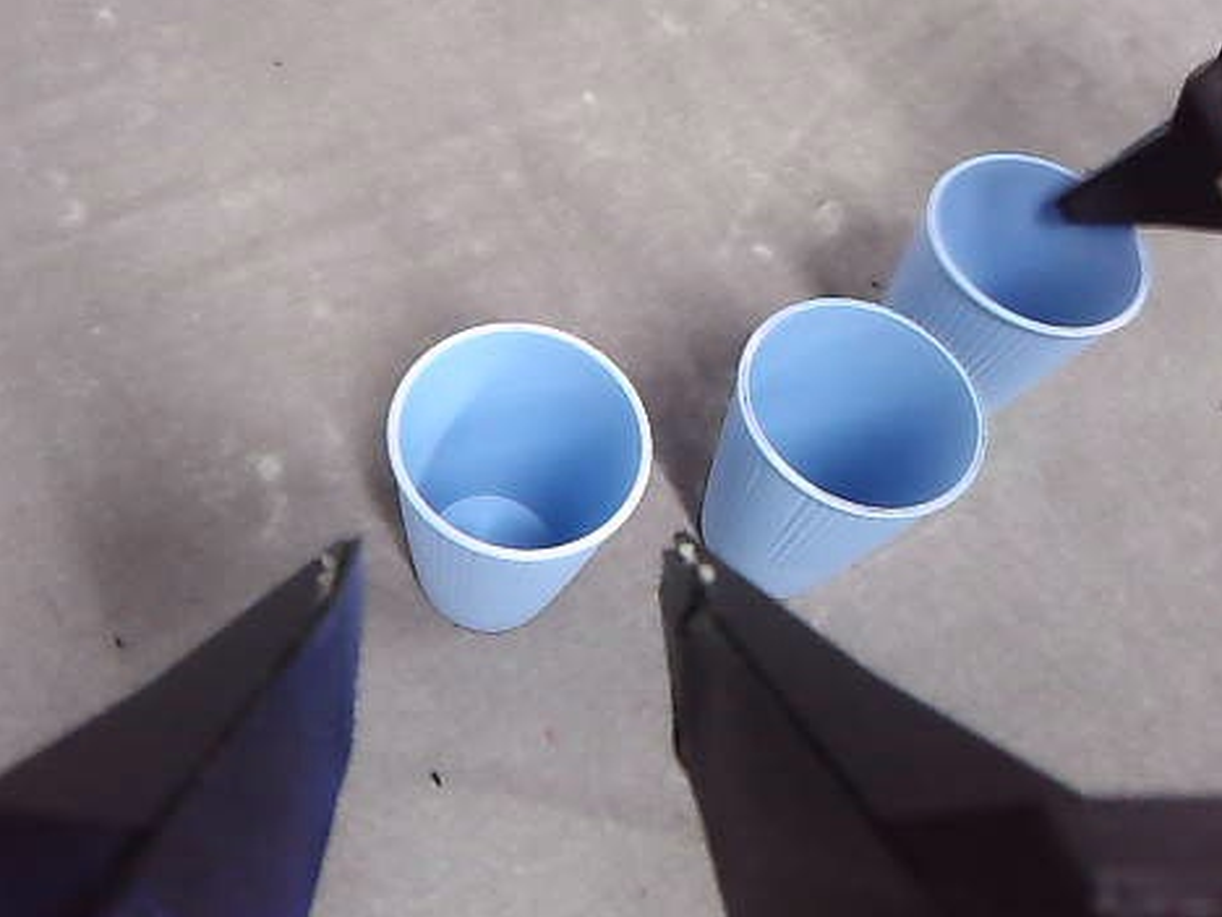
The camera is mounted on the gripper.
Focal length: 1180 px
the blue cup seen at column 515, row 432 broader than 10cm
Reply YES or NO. NO
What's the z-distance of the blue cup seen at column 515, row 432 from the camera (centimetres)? 44.0
